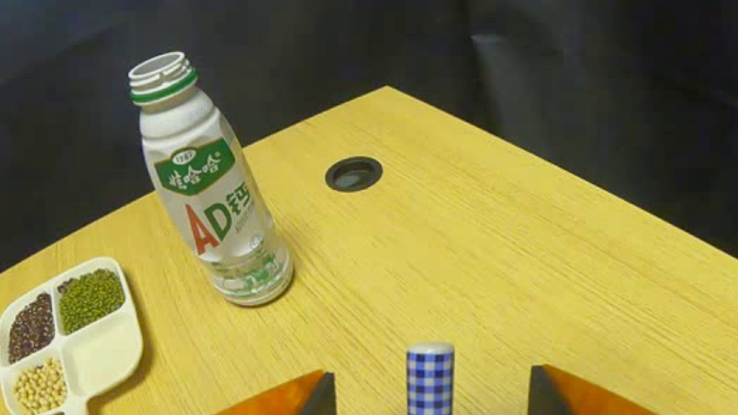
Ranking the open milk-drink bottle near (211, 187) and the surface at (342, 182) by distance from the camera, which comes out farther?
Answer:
surface at (342, 182)
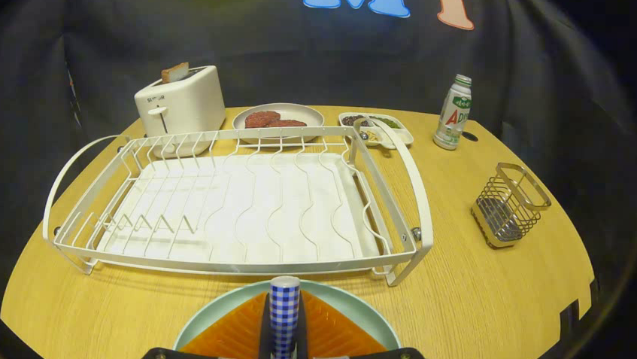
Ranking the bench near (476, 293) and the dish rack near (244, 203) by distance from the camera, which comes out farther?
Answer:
dish rack
